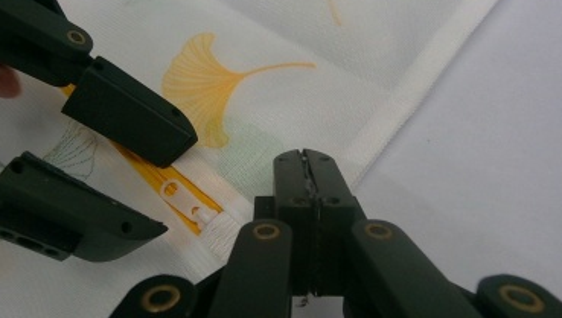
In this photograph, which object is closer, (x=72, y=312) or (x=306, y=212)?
(x=306, y=212)

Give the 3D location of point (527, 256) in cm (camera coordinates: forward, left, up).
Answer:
(10.4, -7.7, -3.0)

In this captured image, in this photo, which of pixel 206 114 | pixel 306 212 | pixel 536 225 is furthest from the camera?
pixel 206 114

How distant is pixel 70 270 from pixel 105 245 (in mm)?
34

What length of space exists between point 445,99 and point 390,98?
20 millimetres

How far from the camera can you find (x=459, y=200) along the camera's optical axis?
11.2cm

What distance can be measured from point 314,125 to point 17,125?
0.433 feet

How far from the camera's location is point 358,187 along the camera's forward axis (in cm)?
11.7

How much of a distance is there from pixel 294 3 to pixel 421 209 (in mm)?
103

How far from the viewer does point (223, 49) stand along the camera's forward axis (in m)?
0.14

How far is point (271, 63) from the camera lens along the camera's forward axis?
13.9 centimetres

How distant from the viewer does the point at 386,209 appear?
4.45 inches

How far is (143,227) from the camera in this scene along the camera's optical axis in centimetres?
10.1

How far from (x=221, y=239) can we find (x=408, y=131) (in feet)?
0.26

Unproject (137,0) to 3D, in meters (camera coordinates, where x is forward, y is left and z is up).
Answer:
(0.162, 0.071, 0.079)

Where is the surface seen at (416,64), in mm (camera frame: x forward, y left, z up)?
(131, -53, 37)

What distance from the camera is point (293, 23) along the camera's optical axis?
145 millimetres

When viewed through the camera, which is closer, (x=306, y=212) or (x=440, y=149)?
(x=306, y=212)

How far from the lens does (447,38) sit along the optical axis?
134 millimetres

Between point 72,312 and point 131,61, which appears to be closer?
point 72,312

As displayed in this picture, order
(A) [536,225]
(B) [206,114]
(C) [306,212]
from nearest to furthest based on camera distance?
(C) [306,212]
(A) [536,225]
(B) [206,114]

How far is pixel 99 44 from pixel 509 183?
18.0 centimetres

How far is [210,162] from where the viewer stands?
125 millimetres
